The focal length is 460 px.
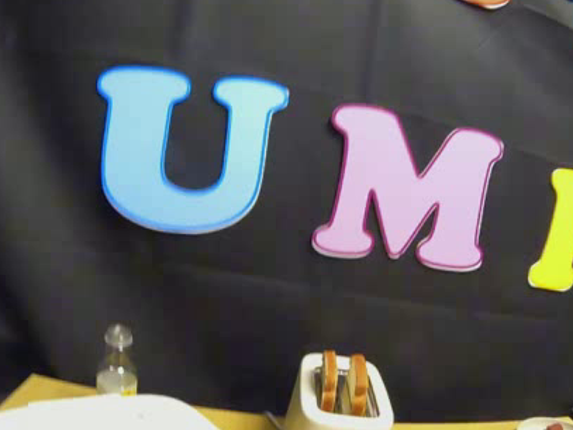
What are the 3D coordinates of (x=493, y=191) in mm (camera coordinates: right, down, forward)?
(424, -61, 852)

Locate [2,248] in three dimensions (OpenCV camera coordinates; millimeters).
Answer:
(-504, 61, 686)

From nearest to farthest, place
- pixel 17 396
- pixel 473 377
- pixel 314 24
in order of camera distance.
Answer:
pixel 17 396 → pixel 314 24 → pixel 473 377

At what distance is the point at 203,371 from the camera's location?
2.553 ft

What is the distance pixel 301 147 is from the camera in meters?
0.79

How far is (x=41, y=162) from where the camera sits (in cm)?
69.7

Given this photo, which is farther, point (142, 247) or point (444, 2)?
point (444, 2)

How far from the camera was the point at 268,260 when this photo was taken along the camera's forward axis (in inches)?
31.07

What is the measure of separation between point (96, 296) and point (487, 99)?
87.5 cm

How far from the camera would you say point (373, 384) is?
22.98 inches

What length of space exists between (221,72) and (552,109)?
2.343 feet

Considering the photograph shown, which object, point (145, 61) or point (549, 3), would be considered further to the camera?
point (549, 3)

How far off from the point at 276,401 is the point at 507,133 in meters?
0.77

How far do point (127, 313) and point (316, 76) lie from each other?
589mm

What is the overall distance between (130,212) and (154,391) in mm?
385

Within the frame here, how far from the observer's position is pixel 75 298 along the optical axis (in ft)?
2.36

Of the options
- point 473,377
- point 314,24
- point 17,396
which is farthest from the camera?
point 473,377

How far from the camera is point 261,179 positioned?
2.552 ft

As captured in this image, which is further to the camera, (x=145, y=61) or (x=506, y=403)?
(x=506, y=403)

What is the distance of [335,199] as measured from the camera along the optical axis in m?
0.81

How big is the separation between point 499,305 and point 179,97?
31.10 inches

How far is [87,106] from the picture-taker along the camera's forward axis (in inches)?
27.89

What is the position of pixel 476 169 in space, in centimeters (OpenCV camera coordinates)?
(38.1, -10.6, 84.2)
